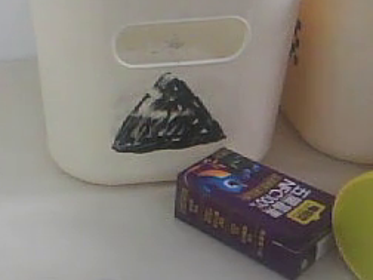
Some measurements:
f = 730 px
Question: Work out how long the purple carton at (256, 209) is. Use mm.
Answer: 94

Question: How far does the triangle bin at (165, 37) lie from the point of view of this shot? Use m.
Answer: 0.468

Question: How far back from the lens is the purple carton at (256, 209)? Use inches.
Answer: 15.8

